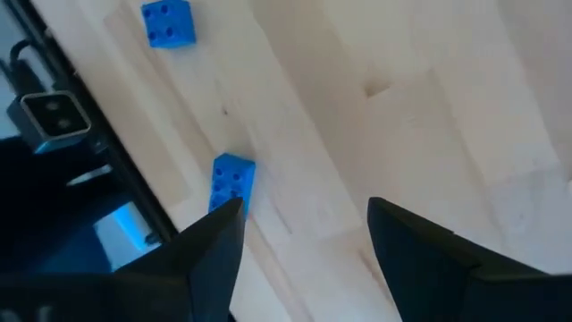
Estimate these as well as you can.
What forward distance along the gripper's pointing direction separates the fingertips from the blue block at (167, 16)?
Roughly 6.0 in ahead of the tips.
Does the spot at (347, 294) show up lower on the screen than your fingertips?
Yes.
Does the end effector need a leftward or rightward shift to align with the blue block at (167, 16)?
The blue block at (167, 16)? left.
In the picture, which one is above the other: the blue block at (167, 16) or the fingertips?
In the picture, the blue block at (167, 16) is above the fingertips.
